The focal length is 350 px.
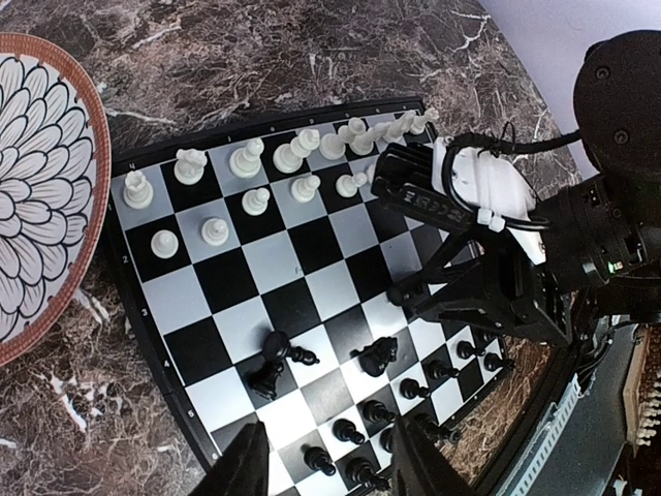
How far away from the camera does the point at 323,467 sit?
0.20 meters

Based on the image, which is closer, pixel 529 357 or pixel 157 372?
pixel 157 372

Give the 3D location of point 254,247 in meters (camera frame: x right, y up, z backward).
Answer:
(-0.041, 0.001, -0.213)

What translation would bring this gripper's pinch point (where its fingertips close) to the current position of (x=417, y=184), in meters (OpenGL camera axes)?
(0.041, 0.083, -0.062)

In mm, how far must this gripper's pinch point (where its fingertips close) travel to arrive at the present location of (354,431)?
145

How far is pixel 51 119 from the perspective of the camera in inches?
6.54

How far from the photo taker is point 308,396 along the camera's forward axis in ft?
0.71

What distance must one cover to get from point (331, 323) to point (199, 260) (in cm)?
9.3

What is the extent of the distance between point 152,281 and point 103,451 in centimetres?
11.6

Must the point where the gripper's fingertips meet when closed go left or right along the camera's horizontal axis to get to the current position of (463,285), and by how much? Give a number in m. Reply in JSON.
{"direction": "right", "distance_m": 0.078}

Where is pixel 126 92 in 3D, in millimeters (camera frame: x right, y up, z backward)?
(-134, 108, -203)

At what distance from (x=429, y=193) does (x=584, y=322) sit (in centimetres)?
43.1

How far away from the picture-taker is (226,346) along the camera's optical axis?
0.651ft

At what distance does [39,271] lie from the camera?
0.16 metres

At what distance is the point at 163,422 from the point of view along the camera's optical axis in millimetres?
189

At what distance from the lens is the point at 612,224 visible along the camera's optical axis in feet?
0.43

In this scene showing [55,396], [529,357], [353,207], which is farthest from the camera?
[529,357]

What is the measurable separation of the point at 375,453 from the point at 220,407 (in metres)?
0.12

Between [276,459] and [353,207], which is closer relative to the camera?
[276,459]

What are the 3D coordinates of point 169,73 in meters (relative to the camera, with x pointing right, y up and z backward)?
(-0.109, 0.126, -0.218)

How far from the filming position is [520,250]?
6.48 inches

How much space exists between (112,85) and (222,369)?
0.668 feet

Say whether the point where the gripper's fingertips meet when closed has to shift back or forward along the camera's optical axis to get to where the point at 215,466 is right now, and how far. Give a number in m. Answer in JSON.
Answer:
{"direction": "back", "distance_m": 0.025}

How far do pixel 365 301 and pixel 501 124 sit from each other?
30.4 cm

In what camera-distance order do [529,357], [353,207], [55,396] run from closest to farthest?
[55,396] < [353,207] < [529,357]

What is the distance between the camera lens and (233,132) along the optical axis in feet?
0.71

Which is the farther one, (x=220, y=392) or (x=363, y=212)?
(x=363, y=212)
